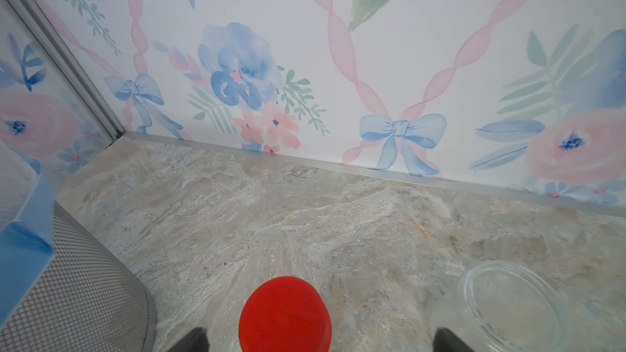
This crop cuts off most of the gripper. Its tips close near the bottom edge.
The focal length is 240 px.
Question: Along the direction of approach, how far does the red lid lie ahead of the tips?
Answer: 5.8 cm

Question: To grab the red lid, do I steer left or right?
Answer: Left

